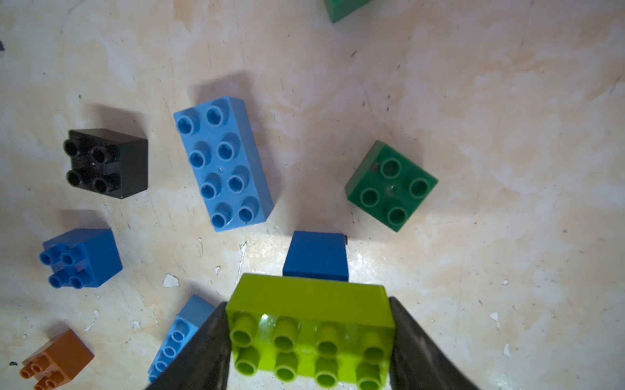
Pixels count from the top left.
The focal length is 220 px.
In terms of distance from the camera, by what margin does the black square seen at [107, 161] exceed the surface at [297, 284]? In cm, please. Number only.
2.6
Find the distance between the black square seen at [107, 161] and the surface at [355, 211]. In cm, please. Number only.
14.2
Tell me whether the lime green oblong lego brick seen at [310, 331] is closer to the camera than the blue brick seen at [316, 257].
yes
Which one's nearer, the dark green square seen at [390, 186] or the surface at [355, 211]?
dark green square seen at [390, 186]
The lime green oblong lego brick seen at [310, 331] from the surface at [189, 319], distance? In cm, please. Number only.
10.9
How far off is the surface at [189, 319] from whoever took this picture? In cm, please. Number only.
14.9
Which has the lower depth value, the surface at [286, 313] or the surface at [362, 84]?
surface at [286, 313]
